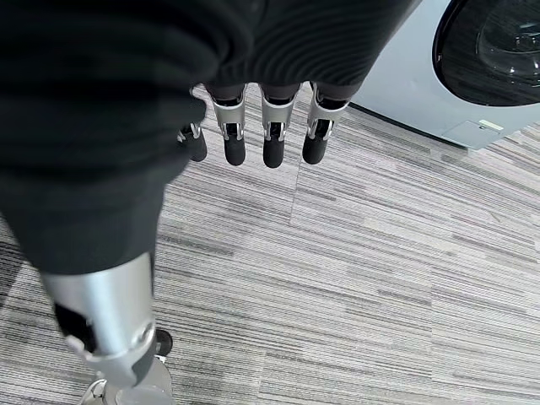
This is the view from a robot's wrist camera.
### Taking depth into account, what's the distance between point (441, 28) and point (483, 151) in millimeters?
600 mm

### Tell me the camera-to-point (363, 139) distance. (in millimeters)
841 mm

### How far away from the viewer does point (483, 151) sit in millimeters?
968 mm

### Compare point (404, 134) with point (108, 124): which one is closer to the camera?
point (108, 124)

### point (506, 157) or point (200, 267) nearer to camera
point (200, 267)

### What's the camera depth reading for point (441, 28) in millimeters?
585 mm

